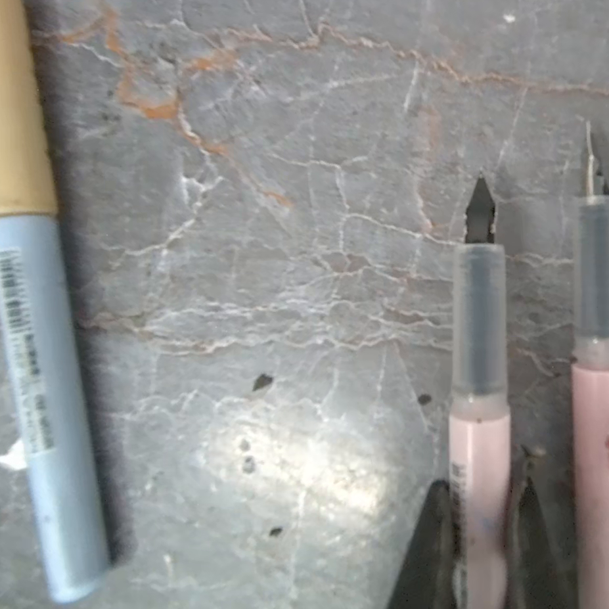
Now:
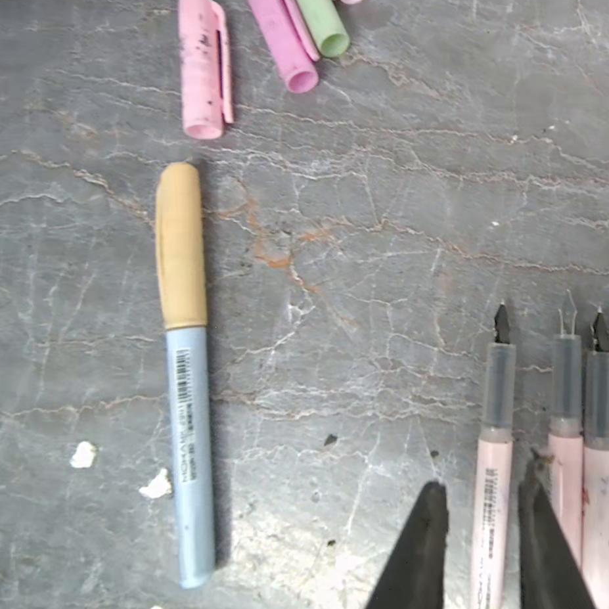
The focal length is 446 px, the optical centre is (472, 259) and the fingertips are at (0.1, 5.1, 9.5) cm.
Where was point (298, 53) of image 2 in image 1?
out of view
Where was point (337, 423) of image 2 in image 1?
[271, 356]
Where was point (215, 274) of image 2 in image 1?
[67, 136]
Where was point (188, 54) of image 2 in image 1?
out of view
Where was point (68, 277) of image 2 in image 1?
out of view
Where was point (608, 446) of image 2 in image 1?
out of view
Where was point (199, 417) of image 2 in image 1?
[50, 355]
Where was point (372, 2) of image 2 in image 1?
out of view
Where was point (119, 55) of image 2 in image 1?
out of view
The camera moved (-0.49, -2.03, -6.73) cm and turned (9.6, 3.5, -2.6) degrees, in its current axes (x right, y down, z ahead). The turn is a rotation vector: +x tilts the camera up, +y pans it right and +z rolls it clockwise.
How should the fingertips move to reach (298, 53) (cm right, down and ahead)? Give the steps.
In image 1: out of view, so can't triangulate
Depth by eye ≈ 17.9 cm
Right of the camera ≈ -7.0 cm
Down from the camera ≈ -7.7 cm
Offset = (right, down, depth) − fingertips = (-7.0, -7.7, 17.9) − (0.1, 5.1, 9.5) = (-7.1, -12.8, 8.4) cm
Between the fingers? no
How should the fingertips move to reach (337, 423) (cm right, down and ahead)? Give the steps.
In image 1: (271, 356)
Lens distortion: small
Corrected for the turn = (271, 356) rotated by (-9.6, -3.5, 2.6) degrees = (219, 432)
Shift in x = 219 − 337 = -118 px
Pixels from centre = 219 − 472 = -253 px
Depth = (focal length × move right − pixels from centre × move ahead) ÷ shift = (446 × (-0.49) − (-253) × (-6.73)) ÷ (-118) = (-218.54 − 1702.69) ÷ (-118) = -1921.23 ÷ (-118) = 16.3 cm
Right of the camera ≈ -5.0 cm
Down from the camera ≈ 5.6 cm
Offset = (right, down, depth) − fingertips = (-5.0, 5.6, 16.3) − (0.1, 5.1, 9.5) = (-5.1, 0.5, 6.8) cm
Between the fingers? no
